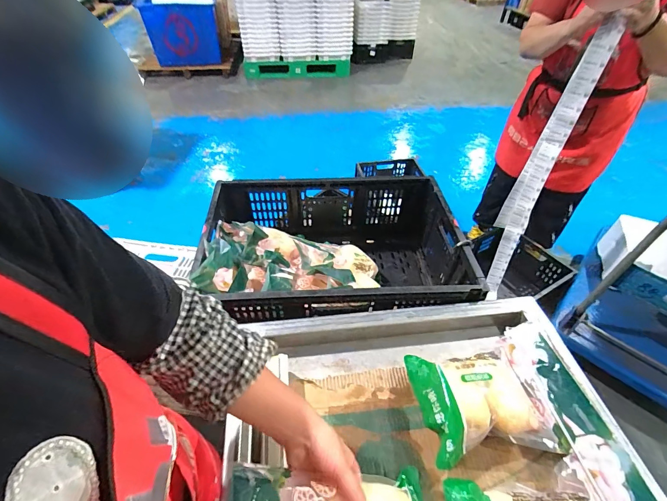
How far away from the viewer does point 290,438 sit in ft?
1.29

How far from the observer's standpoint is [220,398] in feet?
1.18

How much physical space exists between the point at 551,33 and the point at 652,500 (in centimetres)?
123.1

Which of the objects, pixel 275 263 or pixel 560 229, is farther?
pixel 560 229

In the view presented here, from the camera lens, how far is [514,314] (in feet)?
2.16

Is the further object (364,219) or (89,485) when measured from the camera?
(364,219)

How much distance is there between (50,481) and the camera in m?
0.18

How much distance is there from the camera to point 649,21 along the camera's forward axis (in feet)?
2.92

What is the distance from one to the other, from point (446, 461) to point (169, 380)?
38.9cm

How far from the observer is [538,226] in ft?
5.42

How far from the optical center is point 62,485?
0.18 meters

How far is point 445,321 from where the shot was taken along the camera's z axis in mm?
647

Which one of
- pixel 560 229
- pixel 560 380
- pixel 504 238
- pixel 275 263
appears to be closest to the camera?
pixel 560 380

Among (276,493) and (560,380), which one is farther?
(560,380)

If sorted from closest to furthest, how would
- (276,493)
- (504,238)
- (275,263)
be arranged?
(276,493) < (275,263) < (504,238)

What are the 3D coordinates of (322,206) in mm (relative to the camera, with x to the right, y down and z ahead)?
(-33, -131, 976)

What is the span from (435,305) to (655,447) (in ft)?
4.20

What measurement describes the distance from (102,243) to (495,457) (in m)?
0.60

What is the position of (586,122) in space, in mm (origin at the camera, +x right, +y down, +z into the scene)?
(951, -479, 1242)

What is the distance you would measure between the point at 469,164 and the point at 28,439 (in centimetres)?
282.2

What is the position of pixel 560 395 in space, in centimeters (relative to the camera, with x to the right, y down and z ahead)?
(35.5, 22.6, 51.8)

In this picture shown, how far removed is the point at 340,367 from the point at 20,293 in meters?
0.52

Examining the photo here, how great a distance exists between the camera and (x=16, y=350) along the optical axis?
0.17 m
